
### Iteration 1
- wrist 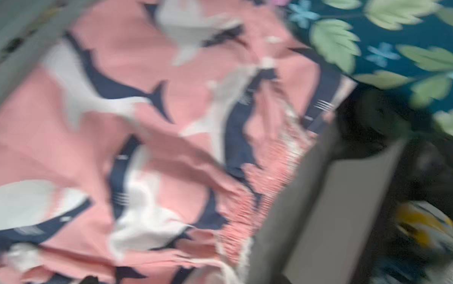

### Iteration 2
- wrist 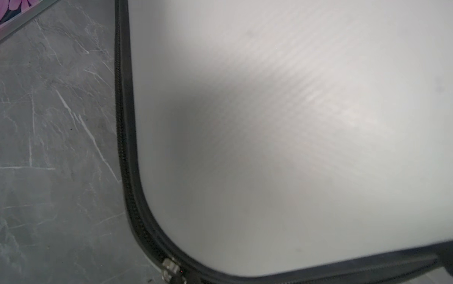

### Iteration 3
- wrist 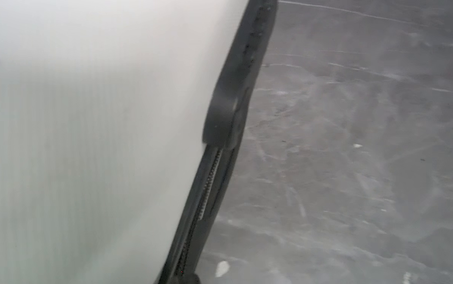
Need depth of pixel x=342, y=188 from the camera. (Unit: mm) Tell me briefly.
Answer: I'd say 260 mm.
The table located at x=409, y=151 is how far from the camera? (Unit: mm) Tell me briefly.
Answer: About 285 mm from the camera.
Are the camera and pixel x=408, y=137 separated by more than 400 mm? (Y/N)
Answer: N
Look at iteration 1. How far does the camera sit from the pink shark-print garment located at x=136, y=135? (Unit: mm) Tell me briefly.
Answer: Approximately 203 mm.
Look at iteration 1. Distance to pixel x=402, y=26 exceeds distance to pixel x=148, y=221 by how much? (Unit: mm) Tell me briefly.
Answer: That's about 96 mm.
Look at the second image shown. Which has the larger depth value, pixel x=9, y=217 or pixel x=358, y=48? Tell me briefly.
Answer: My answer is pixel x=9, y=217.
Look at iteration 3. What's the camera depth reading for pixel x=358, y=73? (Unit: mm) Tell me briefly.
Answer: 328 mm or so.
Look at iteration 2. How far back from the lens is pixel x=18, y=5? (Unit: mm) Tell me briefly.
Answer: The depth is 339 mm.
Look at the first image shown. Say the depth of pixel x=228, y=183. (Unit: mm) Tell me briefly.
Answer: It's roughly 241 mm from the lens.
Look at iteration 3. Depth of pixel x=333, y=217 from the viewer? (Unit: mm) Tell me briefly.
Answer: Roughly 247 mm.
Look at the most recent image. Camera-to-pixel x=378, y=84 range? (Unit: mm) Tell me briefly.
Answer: It's roughly 322 mm from the lens.
